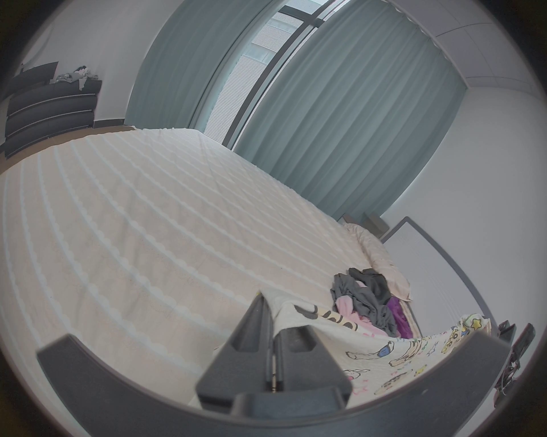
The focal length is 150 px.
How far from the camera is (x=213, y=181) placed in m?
0.566

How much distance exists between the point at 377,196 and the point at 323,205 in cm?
64.0

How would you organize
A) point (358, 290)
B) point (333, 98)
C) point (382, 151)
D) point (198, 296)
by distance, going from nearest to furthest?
point (198, 296) < point (358, 290) < point (333, 98) < point (382, 151)

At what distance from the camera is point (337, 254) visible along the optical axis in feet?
2.261

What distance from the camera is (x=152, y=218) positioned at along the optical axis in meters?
0.288

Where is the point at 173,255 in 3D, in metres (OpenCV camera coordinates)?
(-0.203, 0.077, 0.264)

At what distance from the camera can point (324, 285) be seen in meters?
0.461

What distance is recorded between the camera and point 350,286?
462 mm

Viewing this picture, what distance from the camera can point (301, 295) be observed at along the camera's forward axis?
376 millimetres

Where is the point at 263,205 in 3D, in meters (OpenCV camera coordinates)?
(-0.042, -0.055, 0.646)

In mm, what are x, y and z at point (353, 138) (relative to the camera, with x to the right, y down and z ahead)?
(726, -712, 1118)

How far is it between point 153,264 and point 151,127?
1.932 metres

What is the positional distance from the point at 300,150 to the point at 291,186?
1.139ft

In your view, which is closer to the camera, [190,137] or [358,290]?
[358,290]

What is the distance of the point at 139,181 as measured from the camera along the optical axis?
335 mm

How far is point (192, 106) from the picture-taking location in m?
1.108

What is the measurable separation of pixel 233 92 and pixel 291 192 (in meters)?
1.124

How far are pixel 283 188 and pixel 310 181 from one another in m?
0.482

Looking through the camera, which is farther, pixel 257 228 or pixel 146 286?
pixel 257 228

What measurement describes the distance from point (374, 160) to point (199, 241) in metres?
1.539

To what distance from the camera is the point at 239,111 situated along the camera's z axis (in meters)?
1.193

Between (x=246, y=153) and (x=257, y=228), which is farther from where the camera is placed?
(x=246, y=153)

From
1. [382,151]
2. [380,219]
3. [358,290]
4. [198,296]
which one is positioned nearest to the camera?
[198,296]
